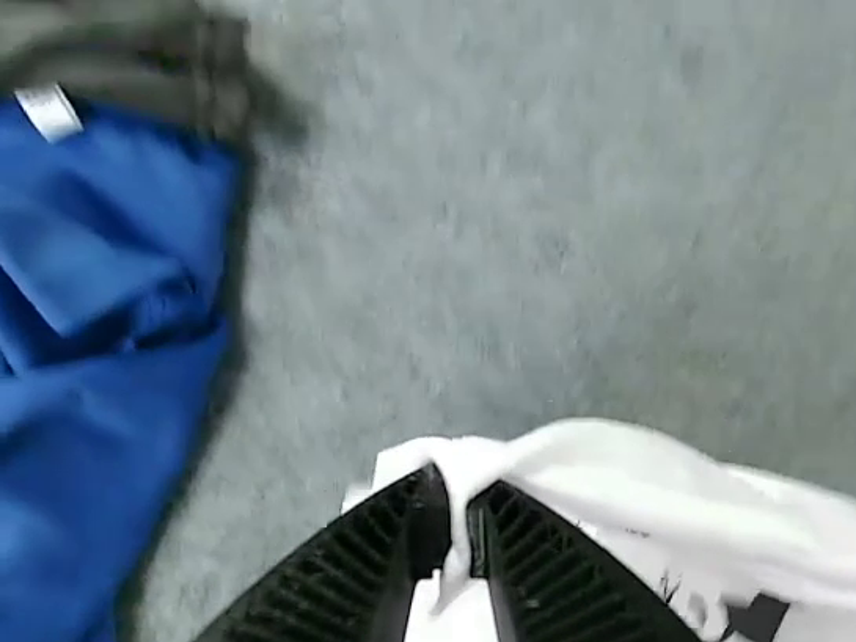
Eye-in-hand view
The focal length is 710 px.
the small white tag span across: 1.2 cm
